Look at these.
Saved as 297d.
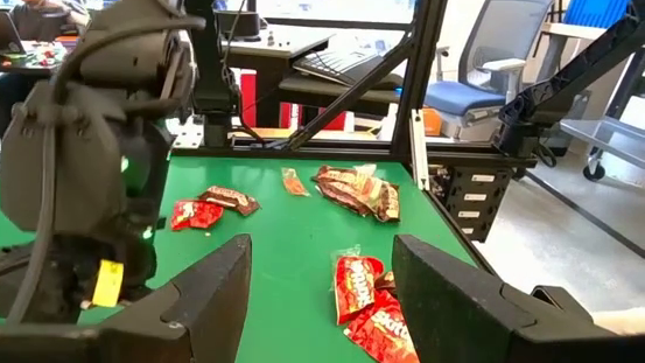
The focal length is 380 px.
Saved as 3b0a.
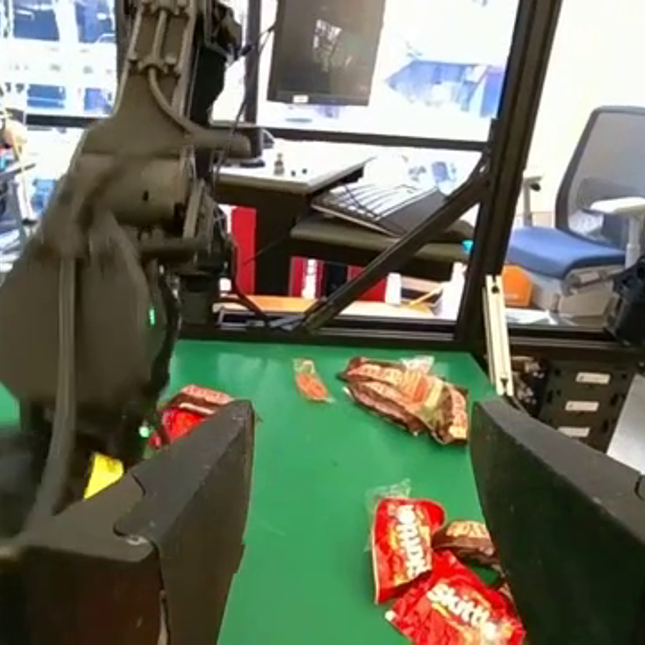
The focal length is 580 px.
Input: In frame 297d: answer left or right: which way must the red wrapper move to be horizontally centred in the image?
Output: right
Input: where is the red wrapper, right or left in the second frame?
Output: right
